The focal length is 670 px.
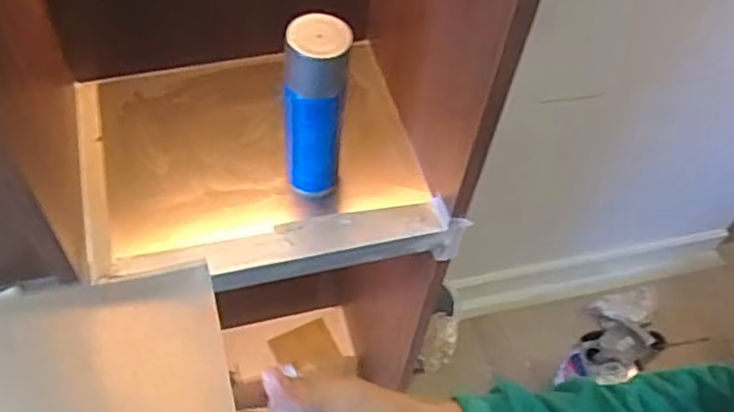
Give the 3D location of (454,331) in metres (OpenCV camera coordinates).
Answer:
(0.177, 0.262, 1.395)

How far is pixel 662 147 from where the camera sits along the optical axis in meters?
1.529

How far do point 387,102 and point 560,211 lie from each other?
788mm

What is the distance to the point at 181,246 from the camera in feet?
2.401

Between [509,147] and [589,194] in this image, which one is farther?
[589,194]

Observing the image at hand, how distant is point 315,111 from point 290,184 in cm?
12.5

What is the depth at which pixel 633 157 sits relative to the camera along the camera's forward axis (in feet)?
4.973

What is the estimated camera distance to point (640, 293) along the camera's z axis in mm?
1748

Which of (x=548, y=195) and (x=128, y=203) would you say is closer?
(x=128, y=203)

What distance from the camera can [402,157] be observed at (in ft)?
3.020

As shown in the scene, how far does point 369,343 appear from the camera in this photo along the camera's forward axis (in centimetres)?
151.9

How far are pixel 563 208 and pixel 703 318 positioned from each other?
0.543m

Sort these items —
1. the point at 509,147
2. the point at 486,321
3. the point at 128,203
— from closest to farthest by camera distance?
1. the point at 128,203
2. the point at 509,147
3. the point at 486,321

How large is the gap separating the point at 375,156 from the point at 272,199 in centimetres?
17.9

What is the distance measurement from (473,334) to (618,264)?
42.8cm

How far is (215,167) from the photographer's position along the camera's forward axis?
2.630 feet

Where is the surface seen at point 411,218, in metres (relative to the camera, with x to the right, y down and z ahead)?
(0.050, 0.015, 0.782)

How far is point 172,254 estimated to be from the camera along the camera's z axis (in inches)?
28.44

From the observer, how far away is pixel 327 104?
0.694m

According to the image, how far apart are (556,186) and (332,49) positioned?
0.952 meters

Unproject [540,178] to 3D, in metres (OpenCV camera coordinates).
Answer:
(0.354, -0.053, 1.438)

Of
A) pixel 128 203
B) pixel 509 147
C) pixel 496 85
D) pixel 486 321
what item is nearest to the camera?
pixel 496 85
